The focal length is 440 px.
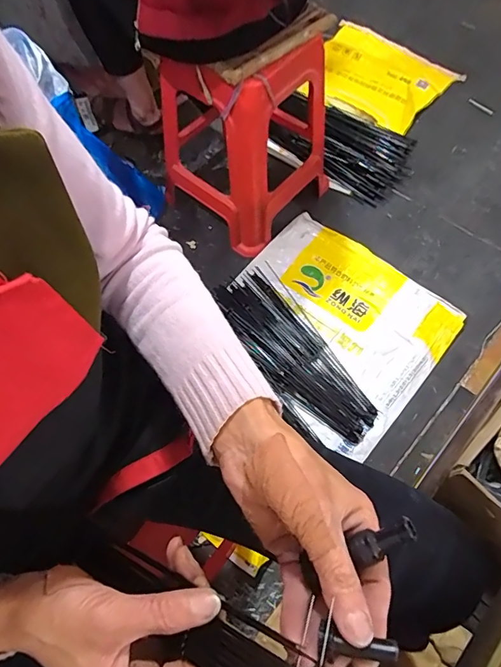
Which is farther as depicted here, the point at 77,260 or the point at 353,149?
the point at 353,149

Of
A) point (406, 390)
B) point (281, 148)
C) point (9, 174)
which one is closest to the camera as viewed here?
point (9, 174)

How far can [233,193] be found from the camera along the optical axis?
1.13 metres

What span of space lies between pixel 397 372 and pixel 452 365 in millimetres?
144

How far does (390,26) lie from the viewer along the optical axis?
2.16 m

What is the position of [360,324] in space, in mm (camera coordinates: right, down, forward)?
(290, -22, 1154)

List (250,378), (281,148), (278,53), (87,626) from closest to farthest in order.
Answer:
(87,626)
(250,378)
(278,53)
(281,148)

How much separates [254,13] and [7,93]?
73.2 centimetres

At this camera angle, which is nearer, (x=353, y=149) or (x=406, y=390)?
(x=406, y=390)

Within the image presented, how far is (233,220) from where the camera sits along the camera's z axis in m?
1.20

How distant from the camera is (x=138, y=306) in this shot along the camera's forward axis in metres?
0.37

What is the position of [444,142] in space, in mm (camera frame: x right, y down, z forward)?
(625, -613, 1461)

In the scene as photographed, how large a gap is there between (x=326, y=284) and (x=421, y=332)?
0.28 metres

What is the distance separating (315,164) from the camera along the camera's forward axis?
1263mm

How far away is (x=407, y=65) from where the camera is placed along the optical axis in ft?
5.16

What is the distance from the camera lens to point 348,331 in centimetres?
113.9

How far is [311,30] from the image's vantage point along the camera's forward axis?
3.127ft

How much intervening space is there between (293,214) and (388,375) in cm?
55.6

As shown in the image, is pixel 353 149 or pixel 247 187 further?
pixel 353 149

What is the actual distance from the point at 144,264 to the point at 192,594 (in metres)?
0.25

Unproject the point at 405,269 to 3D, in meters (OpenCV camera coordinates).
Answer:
(0.434, -0.175, 1.236)

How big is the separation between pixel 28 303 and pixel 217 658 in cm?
20.6

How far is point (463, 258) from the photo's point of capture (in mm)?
1238
